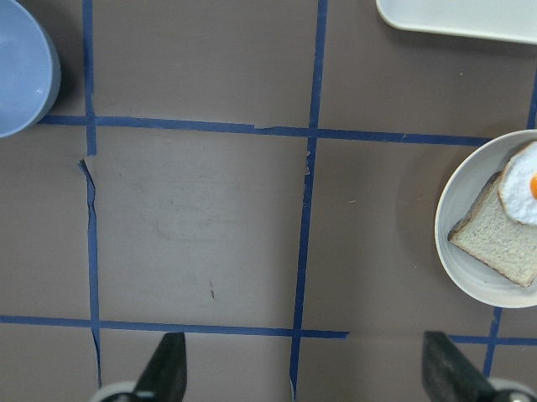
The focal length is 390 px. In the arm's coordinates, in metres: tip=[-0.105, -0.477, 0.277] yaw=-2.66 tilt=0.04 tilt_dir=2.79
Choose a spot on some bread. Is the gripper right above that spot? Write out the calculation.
Bread: at (500, 242)
Where the gripper would land: (277, 218)
Error right in the image ~ 0.249 m
Error up in the image ~ -0.030 m
Image right, in the arm's axes = (cos(yaw), sin(yaw)) = (cos(-2.66), sin(-2.66)) = (-0.886, -0.463)
Image up, in the arm's axes = (-sin(yaw), cos(yaw)) = (0.463, -0.886)
Move = error right * image right + error up * image up = 0.249 * (-0.886, -0.463) + (-0.030) * (0.463, -0.886) = (-0.235, -0.089) m
New position = tip + move = (-0.105, -0.477) + (-0.235, -0.089) = (-0.340, -0.566) m
Length of the move = sqrt((-0.235)**2 + (-0.089)**2) = 0.251 m
Lined up (within 0.02 m)? 0.251 >= 0.02, so no
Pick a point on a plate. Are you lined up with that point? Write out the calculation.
Plate: at (478, 280)
Where the gripper would land: (277, 218)
Error right in the image ~ 0.233 m
Error up in the image ~ -0.078 m
Image right, in the arm's axes = (cos(yaw), sin(yaw)) = (cos(-2.66), sin(-2.66)) = (-0.886, -0.463)
Image up, in the arm's axes = (-sin(yaw), cos(yaw)) = (0.463, -0.886)
Move = error right * image right + error up * image up = 0.233 * (-0.886, -0.463) + (-0.078) * (0.463, -0.886) = (-0.243, -0.039) m
New position = tip + move = (-0.105, -0.477) + (-0.243, -0.039) = (-0.348, -0.516) m
Length of the move = sqrt((-0.243)**2 + (-0.039)**2) = 0.246 m
Lined up (within 0.02 m)? 0.246 >= 0.02, so no
